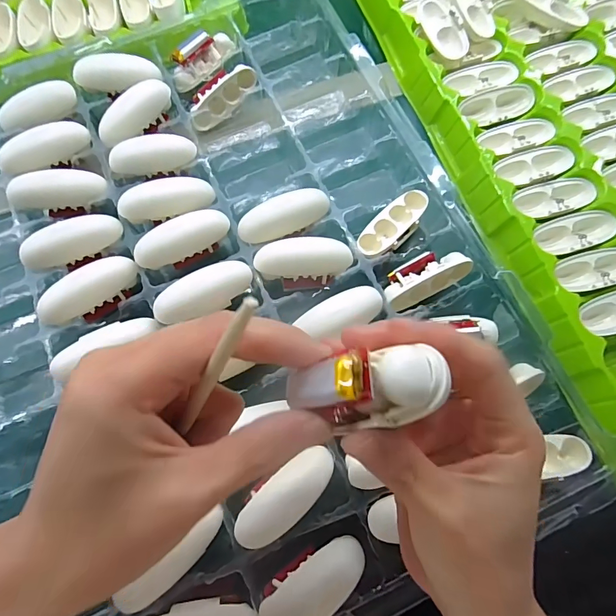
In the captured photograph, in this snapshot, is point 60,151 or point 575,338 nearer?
point 575,338

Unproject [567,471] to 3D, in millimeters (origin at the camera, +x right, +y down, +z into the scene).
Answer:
(152, 96, 231)

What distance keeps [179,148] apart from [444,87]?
8.64 inches

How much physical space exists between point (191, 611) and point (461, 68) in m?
0.440

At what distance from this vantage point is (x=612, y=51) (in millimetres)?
338

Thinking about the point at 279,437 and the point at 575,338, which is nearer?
the point at 279,437

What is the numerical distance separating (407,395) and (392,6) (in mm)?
389

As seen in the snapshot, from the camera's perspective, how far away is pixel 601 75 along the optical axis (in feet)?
1.104

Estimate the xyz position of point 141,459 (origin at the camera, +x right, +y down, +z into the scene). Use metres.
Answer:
(-0.049, 0.045, 0.117)

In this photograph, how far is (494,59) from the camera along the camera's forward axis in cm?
34.2

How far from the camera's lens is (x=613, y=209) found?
0.950 ft

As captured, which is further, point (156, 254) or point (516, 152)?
point (516, 152)

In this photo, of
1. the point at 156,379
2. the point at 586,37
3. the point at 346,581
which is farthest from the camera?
the point at 586,37

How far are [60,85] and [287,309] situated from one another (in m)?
0.260

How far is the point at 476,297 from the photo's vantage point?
0.289 m

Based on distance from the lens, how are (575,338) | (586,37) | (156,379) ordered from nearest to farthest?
1. (156,379)
2. (575,338)
3. (586,37)

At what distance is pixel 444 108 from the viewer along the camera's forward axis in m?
0.323

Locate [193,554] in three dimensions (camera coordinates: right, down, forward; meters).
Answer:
(-0.066, 0.142, 0.228)

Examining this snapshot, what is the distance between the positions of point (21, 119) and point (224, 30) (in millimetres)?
185

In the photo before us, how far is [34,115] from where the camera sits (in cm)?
31.0

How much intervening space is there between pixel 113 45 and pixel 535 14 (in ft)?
1.218

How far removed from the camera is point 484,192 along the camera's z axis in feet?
0.983

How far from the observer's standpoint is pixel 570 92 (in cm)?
33.3
